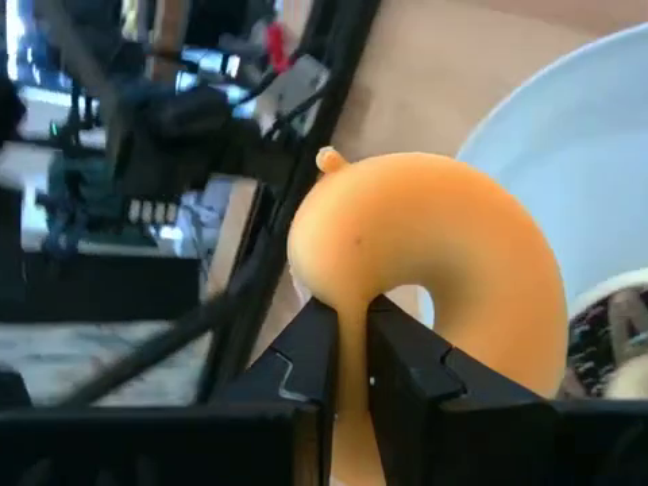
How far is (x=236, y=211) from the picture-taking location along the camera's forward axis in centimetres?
53.5

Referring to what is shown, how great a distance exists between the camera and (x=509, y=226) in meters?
0.100

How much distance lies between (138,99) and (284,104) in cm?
11.4

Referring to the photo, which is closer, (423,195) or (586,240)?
(423,195)

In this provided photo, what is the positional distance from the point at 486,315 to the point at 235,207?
463 mm

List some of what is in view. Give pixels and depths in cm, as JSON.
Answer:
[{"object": "orange-tan donut", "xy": [425, 257], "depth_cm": 9.7}]

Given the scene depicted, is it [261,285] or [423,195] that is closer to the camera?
[423,195]

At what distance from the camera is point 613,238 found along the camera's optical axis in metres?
0.174

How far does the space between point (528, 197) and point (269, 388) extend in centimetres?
18.3

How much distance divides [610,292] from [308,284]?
111 mm

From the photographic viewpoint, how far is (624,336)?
0.462ft

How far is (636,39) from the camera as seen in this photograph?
0.163m

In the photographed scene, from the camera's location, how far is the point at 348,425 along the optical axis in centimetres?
8.9

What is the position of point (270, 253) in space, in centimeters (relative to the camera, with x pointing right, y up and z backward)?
(-5.0, -0.9, -41.1)

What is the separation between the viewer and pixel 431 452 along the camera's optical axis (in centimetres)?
6.2

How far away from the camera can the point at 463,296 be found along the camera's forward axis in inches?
3.98

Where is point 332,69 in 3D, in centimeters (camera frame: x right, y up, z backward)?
(0.6, 13.2, -33.3)

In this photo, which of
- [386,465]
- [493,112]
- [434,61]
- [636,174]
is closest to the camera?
[386,465]
